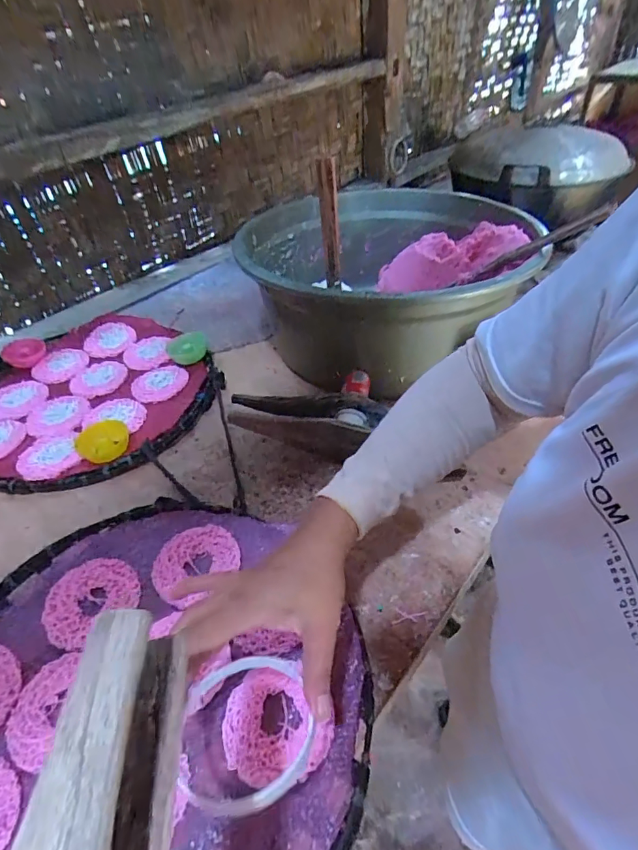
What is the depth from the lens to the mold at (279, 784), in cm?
28.5
